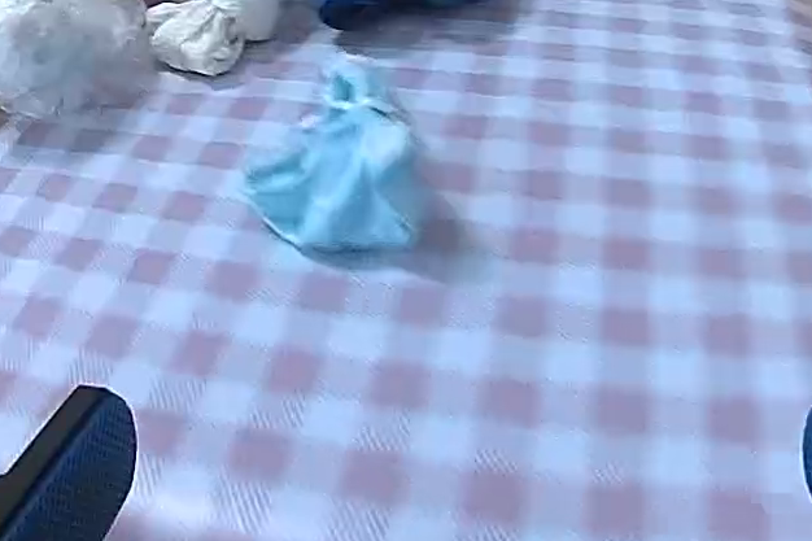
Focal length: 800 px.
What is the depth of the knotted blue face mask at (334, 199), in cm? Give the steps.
Real span ≈ 5.0 cm
Edges: (296, 246), (402, 118)
Apparent span = sqrt((402 - 296)^2 + (246 - 118)^2) = 166 px
Depth = focal length * real span / apparent span = 800 * 5.0 / 166 = 24.1 cm
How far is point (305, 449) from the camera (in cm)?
18.3
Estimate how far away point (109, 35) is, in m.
0.293
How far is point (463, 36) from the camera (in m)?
0.339
